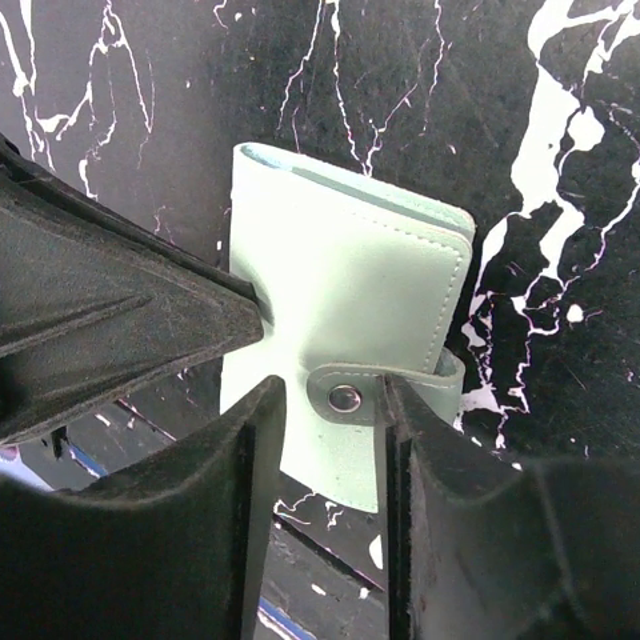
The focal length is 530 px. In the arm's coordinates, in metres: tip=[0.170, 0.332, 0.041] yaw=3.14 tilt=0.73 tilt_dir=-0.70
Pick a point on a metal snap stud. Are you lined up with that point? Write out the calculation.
Metal snap stud: at (346, 399)
Spot straight below the gripper: (334, 379)
Gap right in the picture ≈ 0.003 m
Gap up in the picture ≈ -0.007 m
Picture right, in the arm's axes = (cos(yaw), sin(yaw)) = (cos(3.14), sin(3.14)) = (-1.000, 0.002)
Picture up, in the arm's axes = (-sin(yaw), cos(yaw)) = (-0.002, -1.000)
Move = gap right * picture right + gap up * picture up = 0.003 * (-1.000, 0.002) + (-0.007) * (-0.002, -1.000) = (-0.003, 0.007) m
Target = tip + move = (0.170, 0.332) + (-0.003, 0.007) = (0.167, 0.339) m
Length of the move = sqrt((-0.003)^2 + 0.007^2) = 0.008 m
Lined up (within 0.02 m)? 0.008 < 0.02, so yes
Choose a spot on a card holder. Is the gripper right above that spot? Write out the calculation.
Card holder: at (354, 260)
Spot straight below the gripper: (334, 379)
Gap right in the picture ≈ 0.003 m
Gap up in the picture ≈ 0.035 m
Picture right, in the arm's axes = (cos(yaw), sin(yaw)) = (cos(3.14), sin(3.14)) = (-1.000, 0.002)
Picture up, in the arm's axes = (-sin(yaw), cos(yaw)) = (-0.002, -1.000)
Move = gap right * picture right + gap up * picture up = 0.003 * (-1.000, 0.002) + 0.035 * (-0.002, -1.000) = (-0.003, -0.035) m
Target = tip + move = (0.170, 0.332) + (-0.003, -0.035) = (0.167, 0.297) m
Length of the move = sqrt((-0.003)^2 + (-0.035)^2) = 0.035 m
Lined up (within 0.02 m)? 0.035 >= 0.02, so no
